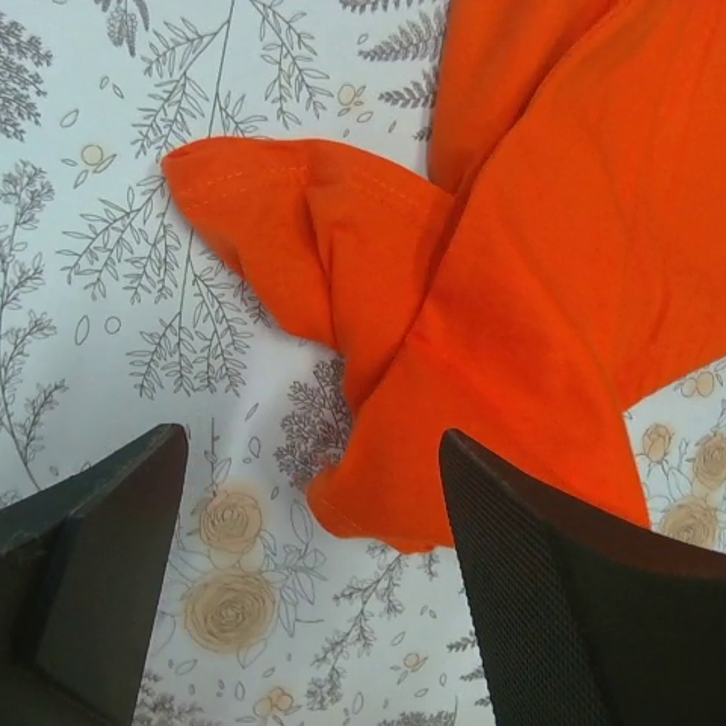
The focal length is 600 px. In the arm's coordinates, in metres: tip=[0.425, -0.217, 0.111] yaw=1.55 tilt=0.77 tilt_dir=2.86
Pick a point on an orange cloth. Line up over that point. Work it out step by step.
Orange cloth: pixel (605, 233)
Going straight down, the gripper lands at: (252, 380)
Error right in the image: about 0.138 m
Error up in the image: about 0.060 m
Image right, in the arm's axes = (cos(yaw), sin(yaw)) = (cos(1.55), sin(1.55)) = (0.021, 1.000)
Image up, in the arm's axes = (-sin(yaw), cos(yaw)) = (-1.000, 0.021)
Move = error right * image right + error up * image up = 0.138 * (0.021, 1.000) + 0.060 * (-1.000, 0.021) = (-0.057, 0.139) m
New position = tip + move = (0.425, -0.217) + (-0.057, 0.139) = (0.368, -0.078) m
Distance to move = sqrt((-0.057)^2 + 0.139^2) = 0.150 m
Lined up before moving (within 0.02 m)? 0.150 >= 0.02, so no
